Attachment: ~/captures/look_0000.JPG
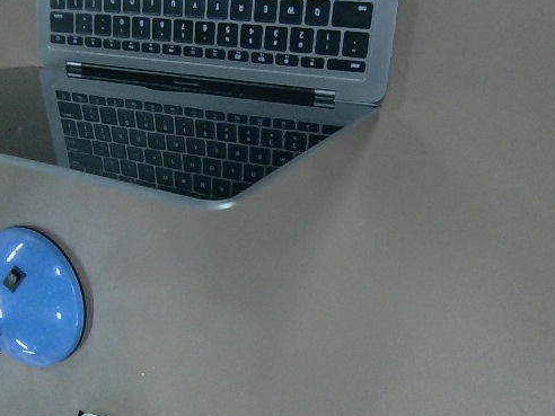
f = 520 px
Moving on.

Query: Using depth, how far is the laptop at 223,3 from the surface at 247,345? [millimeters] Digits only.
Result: 266
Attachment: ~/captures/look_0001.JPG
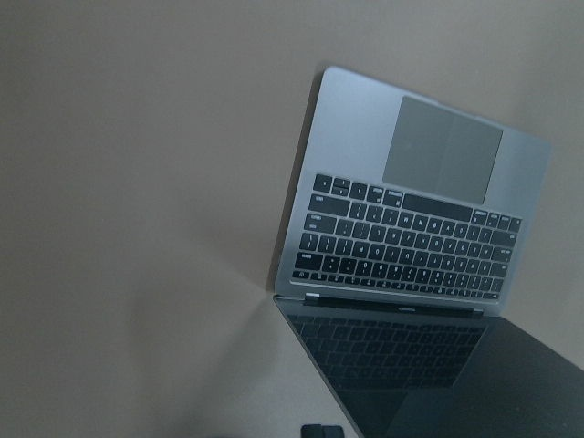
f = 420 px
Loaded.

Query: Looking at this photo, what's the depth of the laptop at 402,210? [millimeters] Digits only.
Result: 429
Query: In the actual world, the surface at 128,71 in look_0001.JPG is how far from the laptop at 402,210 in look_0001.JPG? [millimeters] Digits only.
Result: 278
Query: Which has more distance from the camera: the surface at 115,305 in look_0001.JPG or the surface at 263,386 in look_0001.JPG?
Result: surface at 263,386 in look_0001.JPG
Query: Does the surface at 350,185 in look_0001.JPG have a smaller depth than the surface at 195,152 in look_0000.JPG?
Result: No
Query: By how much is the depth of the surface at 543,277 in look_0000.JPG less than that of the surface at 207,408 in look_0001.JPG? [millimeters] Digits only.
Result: 73
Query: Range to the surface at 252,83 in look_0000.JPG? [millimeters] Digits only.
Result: 374
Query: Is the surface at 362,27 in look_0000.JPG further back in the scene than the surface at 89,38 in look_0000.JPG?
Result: No
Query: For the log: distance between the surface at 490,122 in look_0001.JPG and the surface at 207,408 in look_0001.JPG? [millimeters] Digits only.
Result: 408
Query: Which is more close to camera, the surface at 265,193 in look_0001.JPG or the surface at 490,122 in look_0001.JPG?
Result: surface at 265,193 in look_0001.JPG
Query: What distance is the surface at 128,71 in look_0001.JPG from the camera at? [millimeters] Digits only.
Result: 317
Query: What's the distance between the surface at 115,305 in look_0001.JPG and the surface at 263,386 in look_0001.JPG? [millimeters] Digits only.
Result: 165
